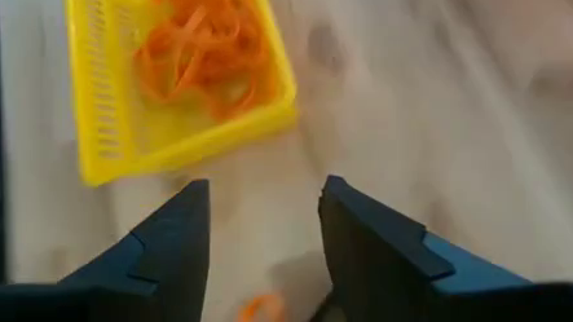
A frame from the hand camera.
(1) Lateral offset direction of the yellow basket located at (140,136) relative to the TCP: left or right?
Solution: Looks like left.
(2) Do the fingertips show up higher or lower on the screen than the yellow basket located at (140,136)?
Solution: In the frame, the fingertips appear lower than the yellow basket located at (140,136).
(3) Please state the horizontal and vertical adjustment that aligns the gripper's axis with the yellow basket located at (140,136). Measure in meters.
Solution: Move 0.065 m left and 0.039 m down.
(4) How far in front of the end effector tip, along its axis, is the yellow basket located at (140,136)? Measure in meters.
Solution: Looks like 0.137 m.
